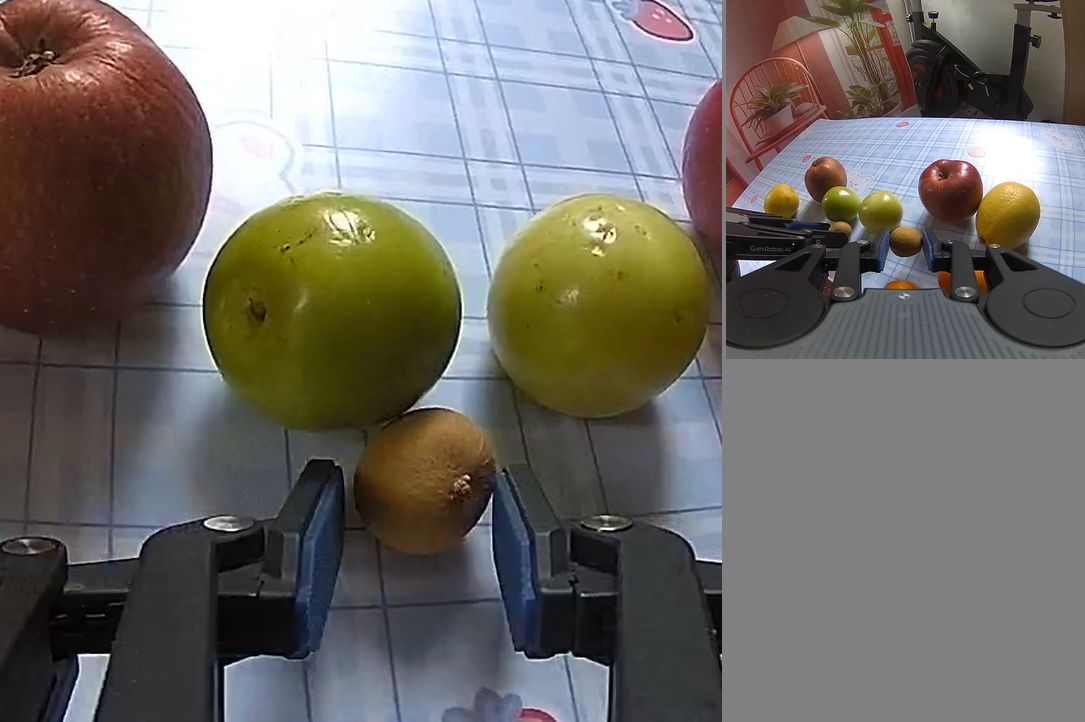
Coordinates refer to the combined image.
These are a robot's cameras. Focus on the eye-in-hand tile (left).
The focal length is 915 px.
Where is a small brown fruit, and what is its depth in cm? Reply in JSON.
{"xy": [427, 479], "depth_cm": 14.9}
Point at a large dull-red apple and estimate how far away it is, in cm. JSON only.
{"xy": [58, 160], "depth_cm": 15.2}
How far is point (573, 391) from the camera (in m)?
0.187
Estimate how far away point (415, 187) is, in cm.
23.8
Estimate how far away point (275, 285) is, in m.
0.159
